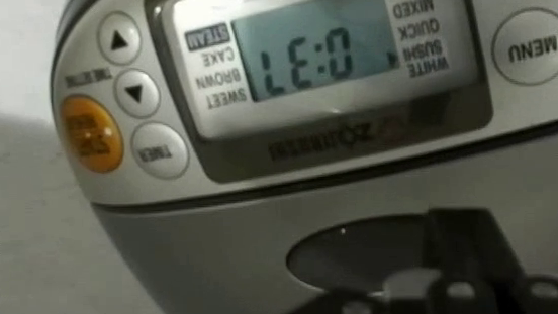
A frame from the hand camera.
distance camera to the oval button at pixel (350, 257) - 231 millimetres
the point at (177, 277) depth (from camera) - 257 millimetres
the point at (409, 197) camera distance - 214 millimetres
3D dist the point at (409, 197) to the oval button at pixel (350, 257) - 31 millimetres
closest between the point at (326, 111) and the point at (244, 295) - the point at (326, 111)
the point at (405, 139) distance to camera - 203 millimetres
